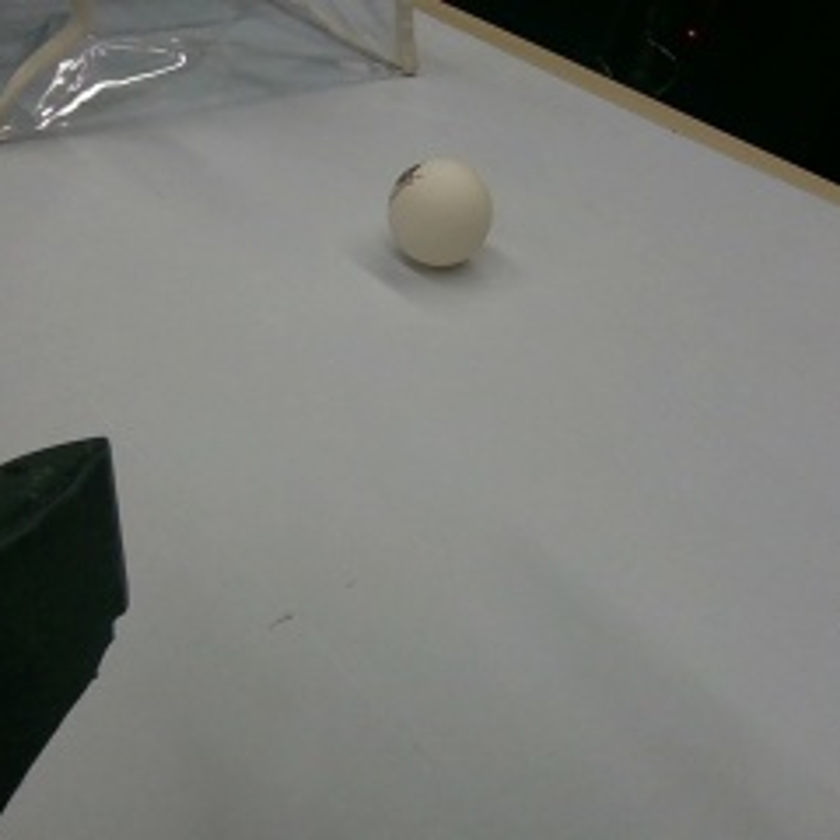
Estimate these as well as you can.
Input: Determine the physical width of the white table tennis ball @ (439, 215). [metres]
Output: 0.038 m
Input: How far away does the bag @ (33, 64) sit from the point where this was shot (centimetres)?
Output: 30.7 cm
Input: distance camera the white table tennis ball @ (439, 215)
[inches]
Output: 10.8 in
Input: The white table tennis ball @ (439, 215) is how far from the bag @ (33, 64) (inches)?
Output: 7.2 in
